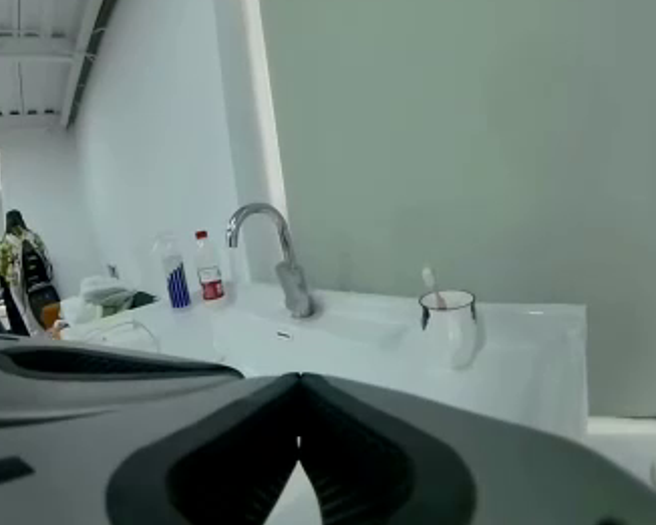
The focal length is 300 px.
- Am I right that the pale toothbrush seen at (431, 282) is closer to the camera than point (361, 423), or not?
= No.
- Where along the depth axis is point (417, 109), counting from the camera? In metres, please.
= 0.620
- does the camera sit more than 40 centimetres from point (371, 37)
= Yes.
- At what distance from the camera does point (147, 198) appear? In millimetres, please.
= 1331
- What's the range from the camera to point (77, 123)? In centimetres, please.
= 273.5
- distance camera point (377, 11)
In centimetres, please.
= 59.6
